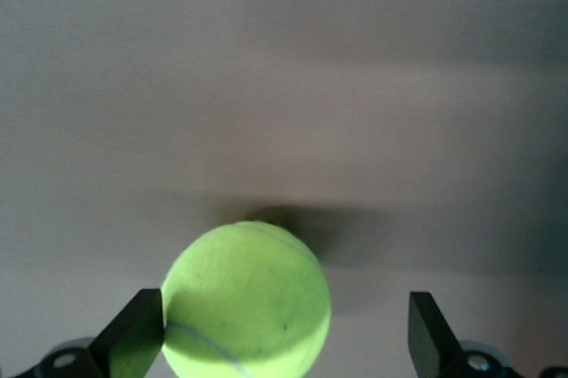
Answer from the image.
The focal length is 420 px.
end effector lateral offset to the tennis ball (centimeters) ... 1.3 to the left
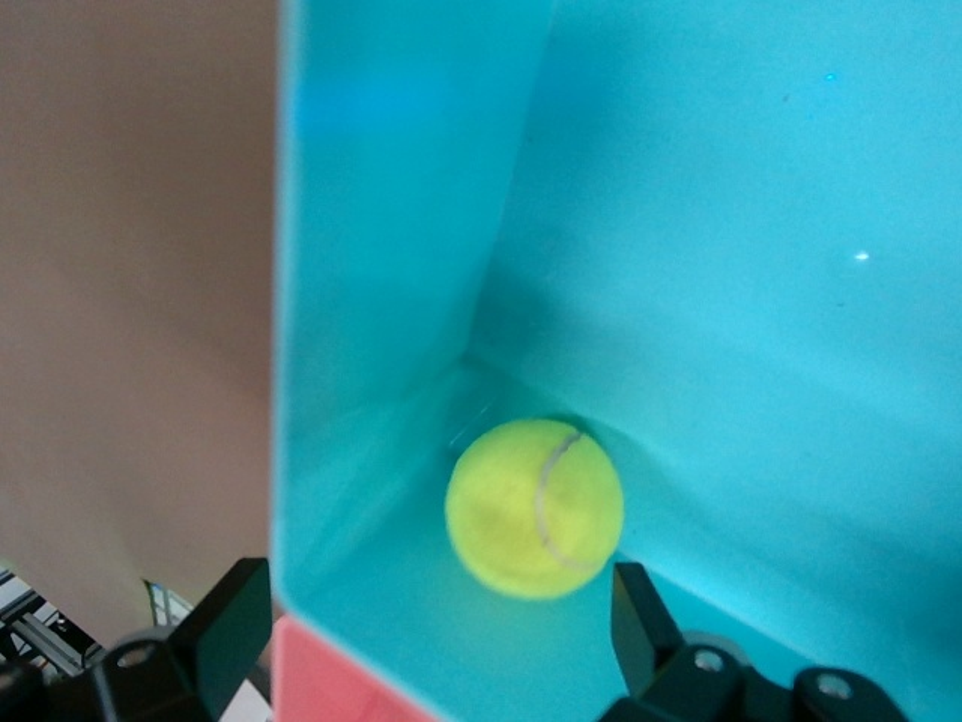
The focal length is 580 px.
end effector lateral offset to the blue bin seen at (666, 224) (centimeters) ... 6.7 to the right
